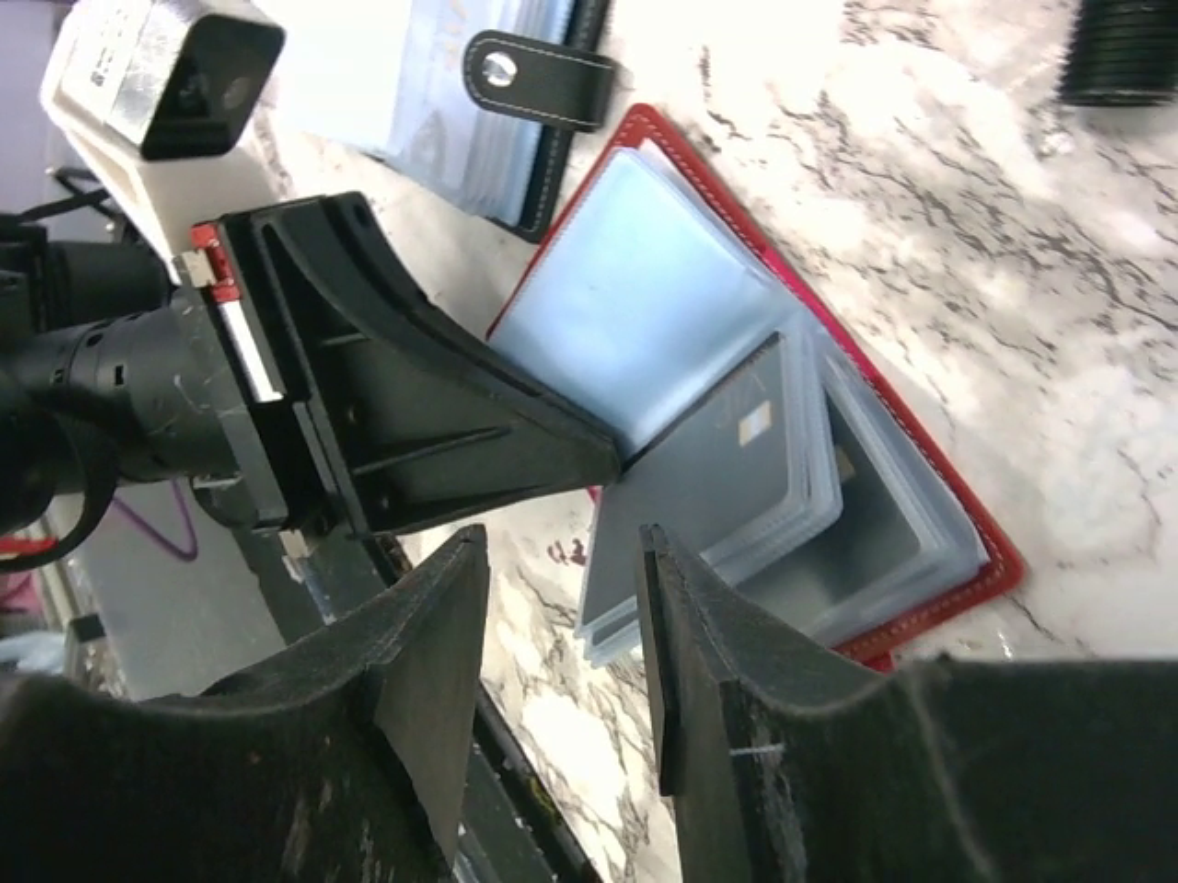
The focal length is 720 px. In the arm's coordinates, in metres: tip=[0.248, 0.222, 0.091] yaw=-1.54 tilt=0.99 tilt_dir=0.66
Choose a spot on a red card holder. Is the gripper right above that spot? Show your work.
Red card holder: at (645, 124)
Where the gripper would land: (699, 502)
Offset right in the image ≈ -0.030 m
Offset up in the image ≈ 0.102 m
Image right, in the arm's axes = (cos(yaw), sin(yaw)) = (cos(-1.54), sin(-1.54)) = (0.031, -1.000)
Image up, in the arm's axes = (-sin(yaw), cos(yaw)) = (1.000, 0.031)
Move = offset right · image right + offset up · image up = -0.030 · (0.031, -1.000) + 0.102 · (1.000, 0.031) = (0.101, 0.033) m
Goal = tip + move = (0.248, 0.222) + (0.101, 0.033) = (0.349, 0.255) m
Distance to move = √(0.101² + 0.033²) = 0.106 m
Lined up (within 0.02 m)? 0.106 ≥ 0.02, so no
